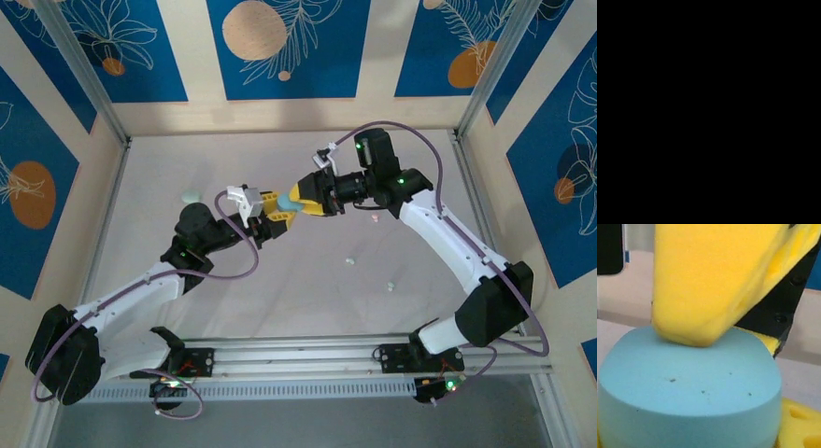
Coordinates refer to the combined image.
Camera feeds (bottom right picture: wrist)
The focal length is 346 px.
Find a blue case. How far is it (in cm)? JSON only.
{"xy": [690, 417], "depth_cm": 5.9}
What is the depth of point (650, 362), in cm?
7.2
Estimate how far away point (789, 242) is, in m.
0.086
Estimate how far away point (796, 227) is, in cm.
8.5
